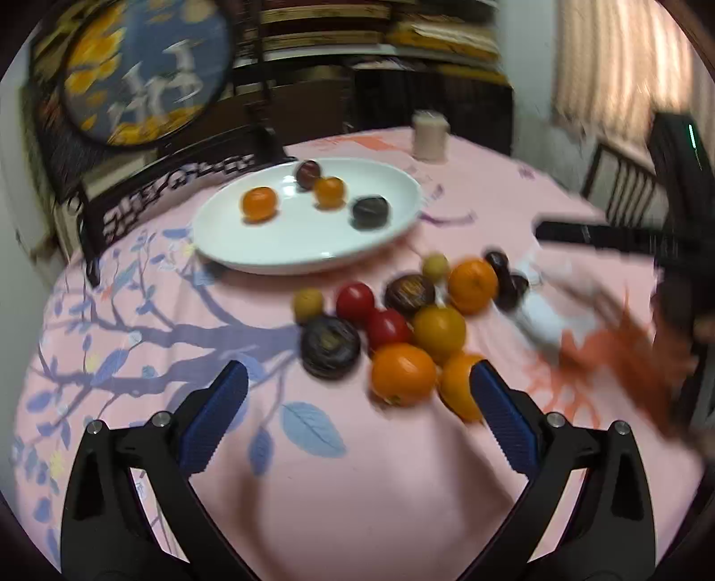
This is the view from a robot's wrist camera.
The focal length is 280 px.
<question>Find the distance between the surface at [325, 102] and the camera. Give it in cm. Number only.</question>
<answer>98.1</answer>
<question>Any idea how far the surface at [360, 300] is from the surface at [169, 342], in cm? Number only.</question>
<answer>16.0</answer>
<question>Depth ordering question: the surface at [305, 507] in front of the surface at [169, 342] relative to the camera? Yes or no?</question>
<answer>yes</answer>
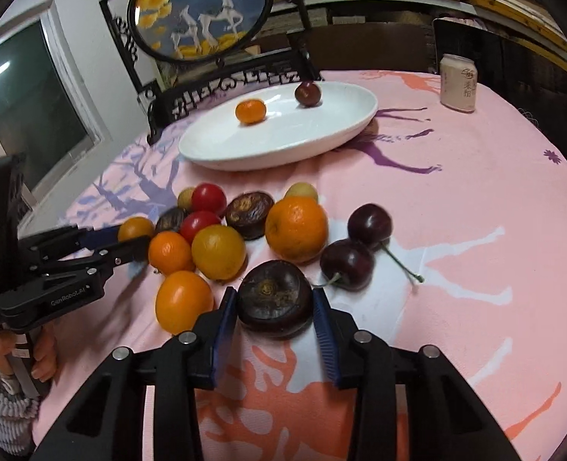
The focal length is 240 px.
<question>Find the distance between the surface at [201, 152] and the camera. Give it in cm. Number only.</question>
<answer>27.6</answer>
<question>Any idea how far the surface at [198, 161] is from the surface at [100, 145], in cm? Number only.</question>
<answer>125.0</answer>
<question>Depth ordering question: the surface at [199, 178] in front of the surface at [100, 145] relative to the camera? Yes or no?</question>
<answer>yes</answer>
